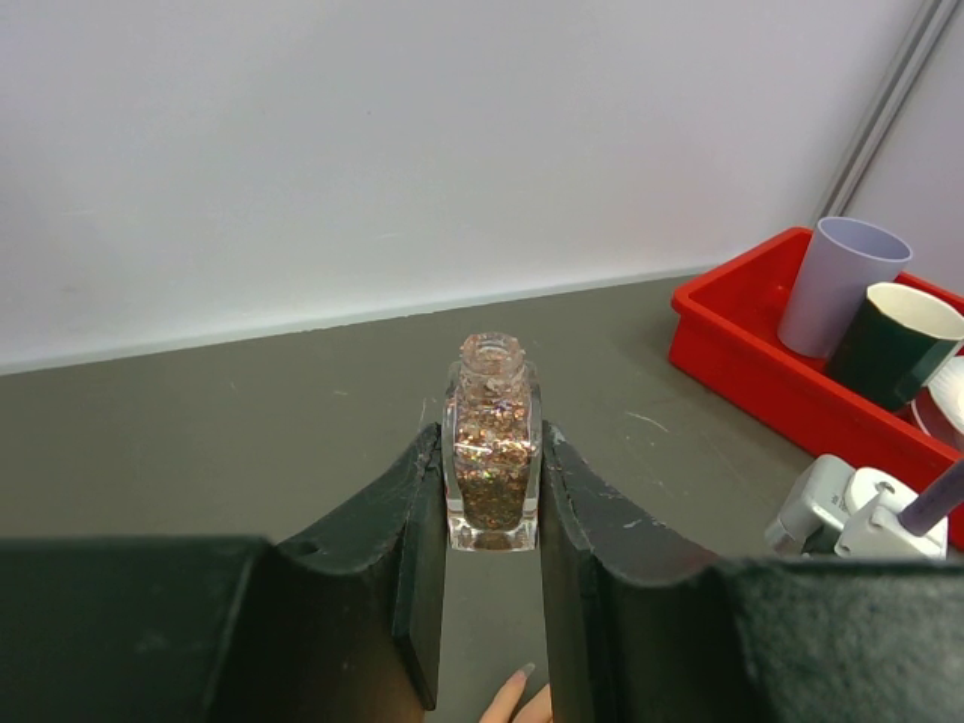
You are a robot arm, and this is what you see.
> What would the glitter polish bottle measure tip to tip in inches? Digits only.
1.9
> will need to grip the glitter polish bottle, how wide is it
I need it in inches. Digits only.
0.8
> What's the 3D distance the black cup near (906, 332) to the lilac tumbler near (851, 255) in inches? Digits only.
3.9
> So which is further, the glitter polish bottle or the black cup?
black cup
